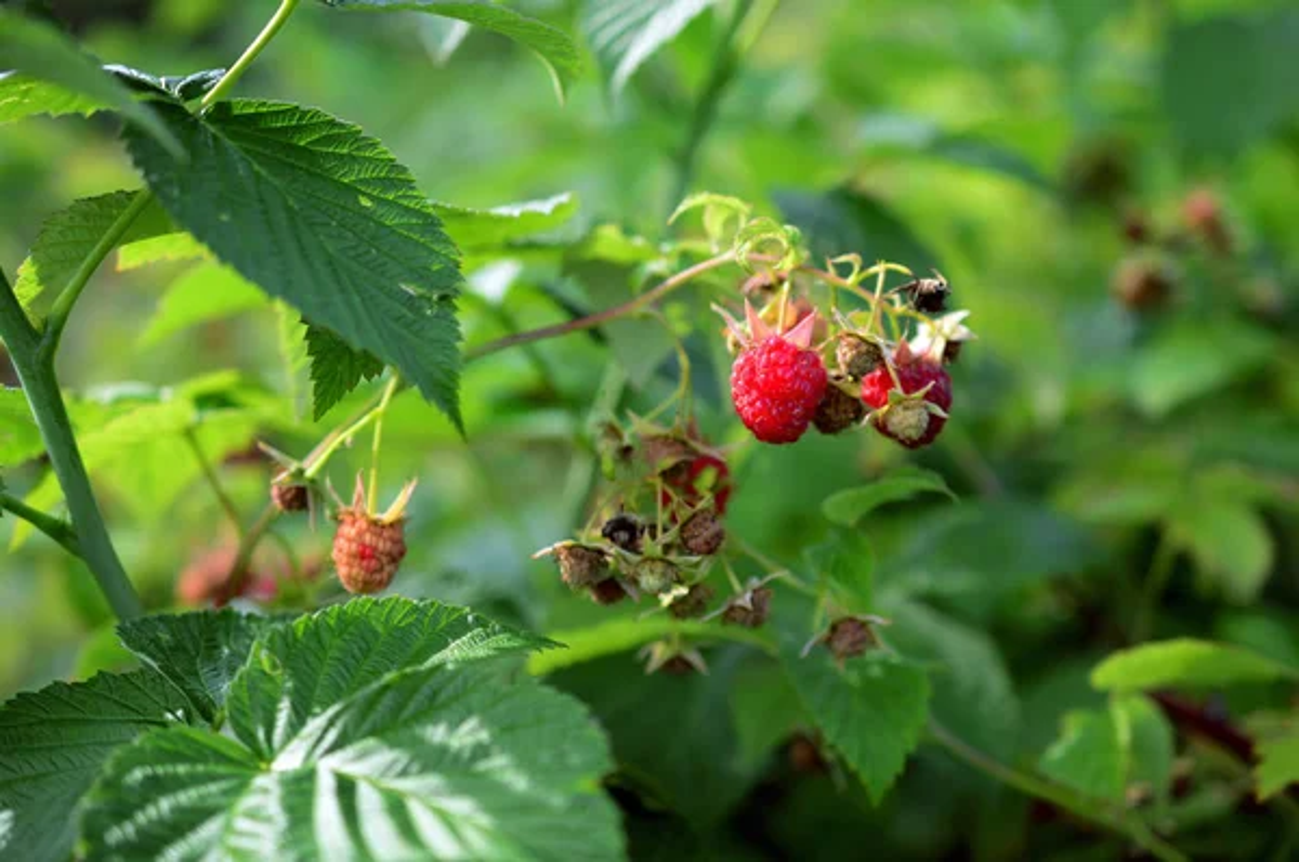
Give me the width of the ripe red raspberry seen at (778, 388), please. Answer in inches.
0.6 inches
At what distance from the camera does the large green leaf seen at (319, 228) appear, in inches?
12.2 inches
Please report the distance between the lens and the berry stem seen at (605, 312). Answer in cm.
36.3 centimetres
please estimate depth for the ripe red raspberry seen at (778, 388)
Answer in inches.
12.4 inches
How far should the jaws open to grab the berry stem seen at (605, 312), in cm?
0.2 centimetres
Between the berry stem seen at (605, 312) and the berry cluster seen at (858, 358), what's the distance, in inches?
2.4 inches
